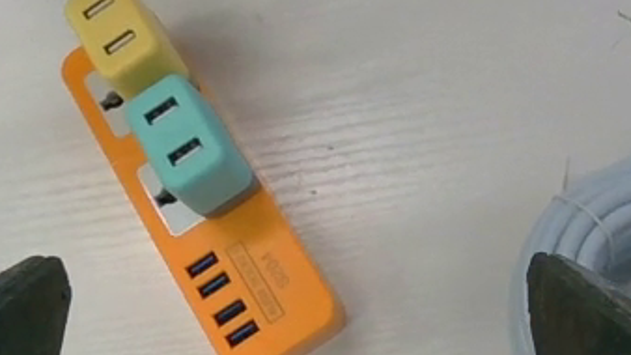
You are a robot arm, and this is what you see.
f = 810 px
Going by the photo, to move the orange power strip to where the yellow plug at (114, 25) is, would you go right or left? Left
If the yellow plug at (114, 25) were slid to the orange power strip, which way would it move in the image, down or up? Down
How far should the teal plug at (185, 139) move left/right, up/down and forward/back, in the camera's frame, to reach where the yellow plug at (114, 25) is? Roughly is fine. 28 mm left, 42 mm up, 17 mm forward
